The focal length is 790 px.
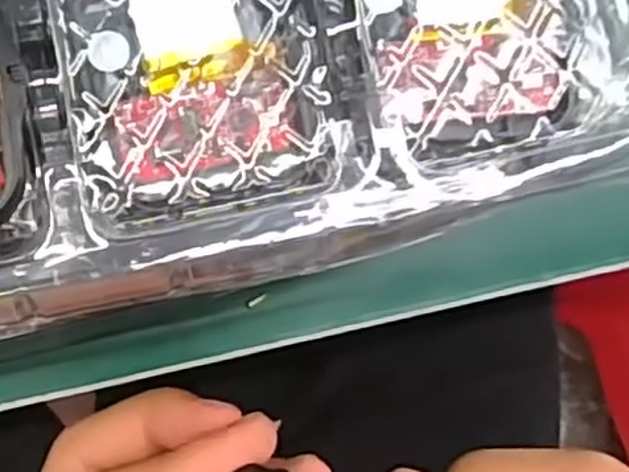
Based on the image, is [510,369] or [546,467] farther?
[510,369]

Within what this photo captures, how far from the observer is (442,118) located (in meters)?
0.139

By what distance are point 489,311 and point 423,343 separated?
0.048 m

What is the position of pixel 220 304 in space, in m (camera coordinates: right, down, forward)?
(-0.027, 0.020, 0.226)

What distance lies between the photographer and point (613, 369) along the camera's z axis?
3.308 feet

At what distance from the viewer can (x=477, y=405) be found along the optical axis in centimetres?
57.9

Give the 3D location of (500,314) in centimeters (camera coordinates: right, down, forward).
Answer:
(12.0, 5.3, 57.9)

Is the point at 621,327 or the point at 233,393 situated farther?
the point at 621,327

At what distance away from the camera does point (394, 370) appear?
58.1 cm

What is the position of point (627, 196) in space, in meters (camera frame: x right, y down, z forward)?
(0.090, -0.012, 0.264)

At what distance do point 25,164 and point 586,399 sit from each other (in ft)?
3.532

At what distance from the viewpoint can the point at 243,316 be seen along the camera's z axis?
0.228 m

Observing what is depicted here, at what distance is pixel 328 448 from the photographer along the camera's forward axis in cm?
56.5

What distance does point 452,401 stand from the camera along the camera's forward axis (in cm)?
58.0

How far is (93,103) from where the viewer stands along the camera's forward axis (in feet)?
0.404

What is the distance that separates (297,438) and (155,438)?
0.372m

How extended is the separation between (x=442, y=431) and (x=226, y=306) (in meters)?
0.385

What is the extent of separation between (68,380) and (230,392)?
16.14 inches

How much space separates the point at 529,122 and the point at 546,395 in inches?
18.64

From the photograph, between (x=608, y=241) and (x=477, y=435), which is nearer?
(x=608, y=241)

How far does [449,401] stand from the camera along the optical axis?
0.580 meters

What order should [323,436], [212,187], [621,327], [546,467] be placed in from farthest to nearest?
[621,327] > [323,436] > [546,467] > [212,187]

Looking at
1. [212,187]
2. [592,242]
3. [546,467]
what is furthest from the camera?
[592,242]
